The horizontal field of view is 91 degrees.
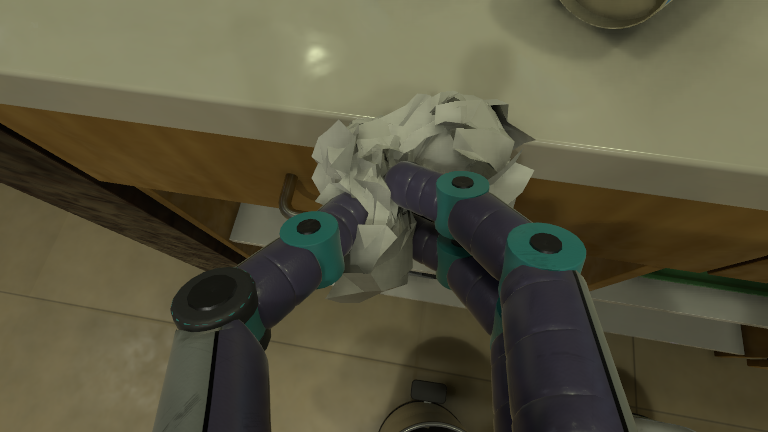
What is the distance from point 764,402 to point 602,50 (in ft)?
4.49

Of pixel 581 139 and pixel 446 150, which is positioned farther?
pixel 581 139

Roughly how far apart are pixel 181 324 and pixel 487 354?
1.12 metres

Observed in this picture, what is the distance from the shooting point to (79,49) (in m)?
0.19

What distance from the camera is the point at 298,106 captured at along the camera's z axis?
0.18m

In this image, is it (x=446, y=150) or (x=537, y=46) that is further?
(x=537, y=46)

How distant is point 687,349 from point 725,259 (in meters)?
1.00

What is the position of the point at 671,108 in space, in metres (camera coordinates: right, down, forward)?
(0.132, -0.049, 0.173)

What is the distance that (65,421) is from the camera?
1.04 m

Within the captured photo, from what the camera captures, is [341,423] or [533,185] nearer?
[533,185]

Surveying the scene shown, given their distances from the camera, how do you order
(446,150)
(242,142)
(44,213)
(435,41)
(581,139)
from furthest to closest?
(44,213)
(242,142)
(435,41)
(581,139)
(446,150)

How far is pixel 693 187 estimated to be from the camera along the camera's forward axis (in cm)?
18.1

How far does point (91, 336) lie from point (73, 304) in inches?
4.84

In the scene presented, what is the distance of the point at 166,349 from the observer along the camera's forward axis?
1.10 metres

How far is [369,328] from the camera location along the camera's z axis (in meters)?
1.10

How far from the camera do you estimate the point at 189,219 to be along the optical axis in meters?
0.59

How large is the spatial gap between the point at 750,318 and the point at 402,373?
0.76m

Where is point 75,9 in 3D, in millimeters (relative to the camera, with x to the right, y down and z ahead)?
(-166, -111, 203)

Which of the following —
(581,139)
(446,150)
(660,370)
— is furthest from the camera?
(660,370)

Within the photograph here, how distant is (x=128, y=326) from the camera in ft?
3.68

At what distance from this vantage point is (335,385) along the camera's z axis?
1054 mm

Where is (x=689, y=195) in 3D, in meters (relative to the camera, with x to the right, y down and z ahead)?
(0.153, -0.010, 0.189)

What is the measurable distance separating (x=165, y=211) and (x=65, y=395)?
0.93m
